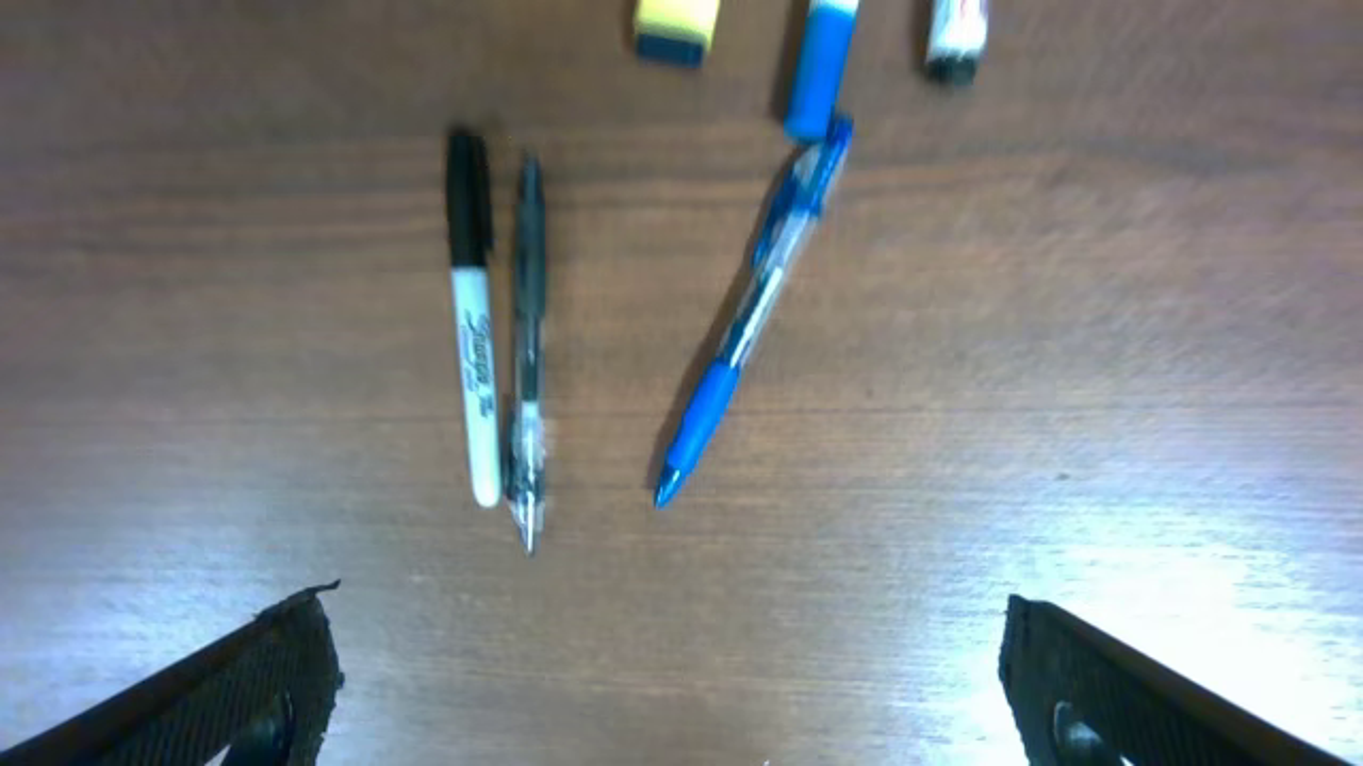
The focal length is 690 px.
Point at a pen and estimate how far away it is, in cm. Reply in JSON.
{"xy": [797, 203], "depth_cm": 22.6}
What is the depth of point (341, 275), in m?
0.263
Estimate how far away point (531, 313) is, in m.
0.243
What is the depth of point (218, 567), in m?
0.285
